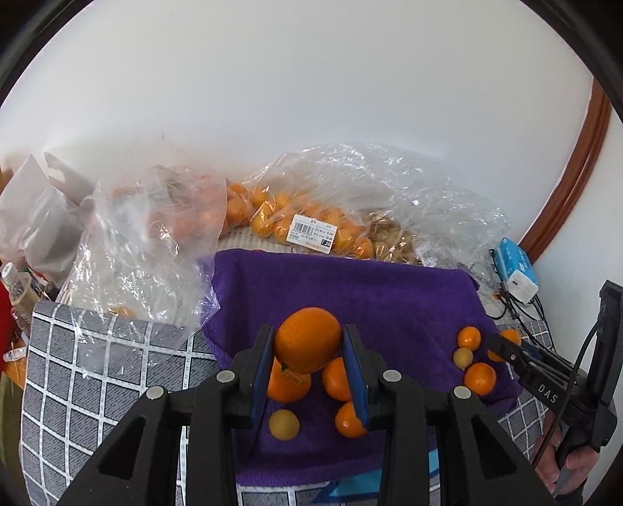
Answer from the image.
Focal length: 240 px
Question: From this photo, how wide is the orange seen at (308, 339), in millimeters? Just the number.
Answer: 33

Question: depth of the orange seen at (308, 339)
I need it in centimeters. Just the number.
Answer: 10.4

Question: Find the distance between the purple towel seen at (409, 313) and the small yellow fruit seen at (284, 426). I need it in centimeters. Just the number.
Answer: 19.8

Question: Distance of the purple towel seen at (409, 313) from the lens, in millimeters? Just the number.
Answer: 273

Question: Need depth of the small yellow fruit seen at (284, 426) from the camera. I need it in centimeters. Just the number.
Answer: 14.9

